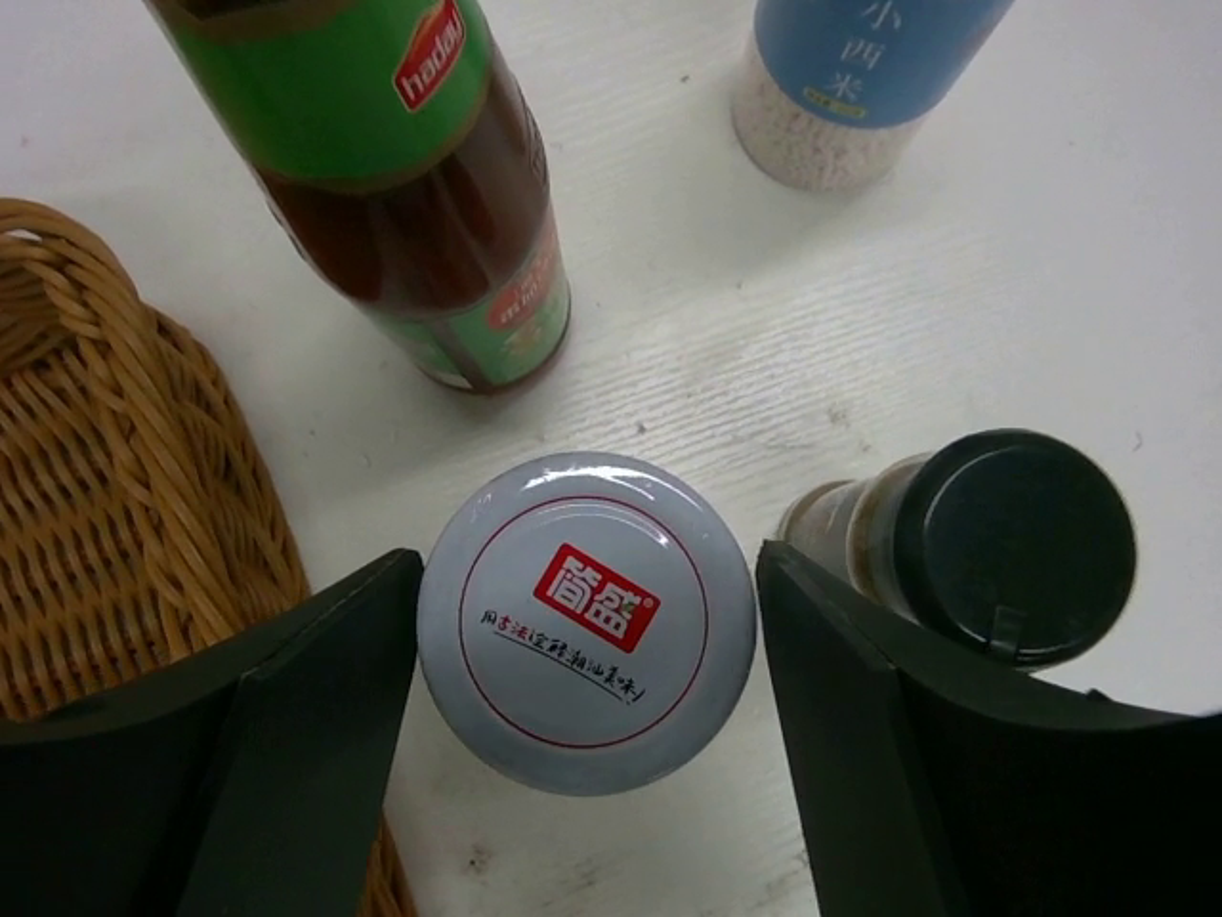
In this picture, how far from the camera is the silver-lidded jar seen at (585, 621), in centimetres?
about 13.3 centimetres
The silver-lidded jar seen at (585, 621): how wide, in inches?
about 2.4 inches
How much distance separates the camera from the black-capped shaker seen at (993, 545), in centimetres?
about 12.4 centimetres
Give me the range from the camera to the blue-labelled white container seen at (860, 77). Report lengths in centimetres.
about 18.2 centimetres
